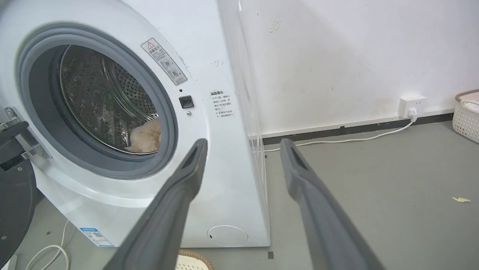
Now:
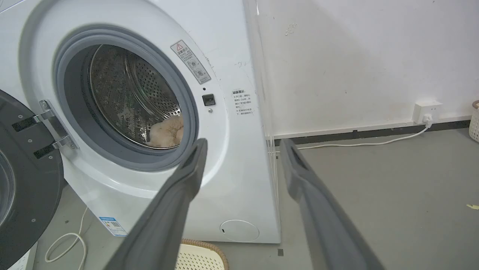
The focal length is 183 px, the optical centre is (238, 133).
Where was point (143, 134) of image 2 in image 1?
[125, 138]
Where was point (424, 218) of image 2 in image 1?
[412, 212]
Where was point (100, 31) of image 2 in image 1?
[63, 30]
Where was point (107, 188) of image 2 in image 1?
[86, 198]
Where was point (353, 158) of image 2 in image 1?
[341, 155]
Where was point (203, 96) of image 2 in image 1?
[180, 99]
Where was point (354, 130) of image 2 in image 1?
[342, 126]
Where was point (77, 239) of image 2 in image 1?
[59, 251]
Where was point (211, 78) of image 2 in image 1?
[187, 79]
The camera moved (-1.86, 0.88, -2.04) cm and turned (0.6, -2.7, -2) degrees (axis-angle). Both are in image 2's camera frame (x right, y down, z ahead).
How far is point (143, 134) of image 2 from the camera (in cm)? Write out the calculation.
In image 1: (125, 138)
Lens distortion: small
With the camera's turn undone = (125, 138) rotated by (-0.6, 2.7, 2) degrees = (136, 136)
Disparity in x = 136 - 143 = -7 px, too small to triangulate
Estimated depth ≈ 62.3 cm
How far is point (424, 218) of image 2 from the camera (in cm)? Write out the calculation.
In image 1: (412, 212)
Lens distortion: too large to triangulate
Estimated depth ≈ 52.3 cm
